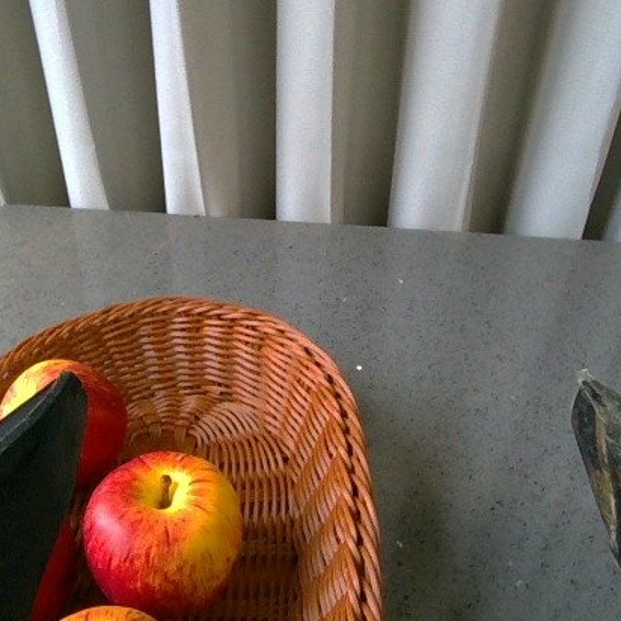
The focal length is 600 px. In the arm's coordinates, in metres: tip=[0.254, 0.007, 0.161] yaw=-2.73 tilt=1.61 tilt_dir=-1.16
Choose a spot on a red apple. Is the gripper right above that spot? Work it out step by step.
Red apple: pixel (160, 522)
Where the gripper would land: below the picture
Offset right in the picture: about -0.052 m
Offset up in the picture: about 0.098 m
Picture right, in the arm's axes = (cos(yaw), sin(yaw)) = (cos(-2.73), sin(-2.73)) = (-0.916, -0.400)
Picture up, in the arm's axes = (-sin(yaw), cos(yaw)) = (0.400, -0.916)
Move = offset right * picture right + offset up * picture up = -0.052 * (-0.916, -0.400) + 0.098 * (0.400, -0.916) = (0.087, -0.069) m
Goal = tip + move = (0.254, 0.007) + (0.087, -0.069) = (0.341, -0.062) m
Length of the move = sqrt(0.087^2 + (-0.069)^2) = 0.111 m
Lined up (within 0.02 m)? 0.111 >= 0.02, so no
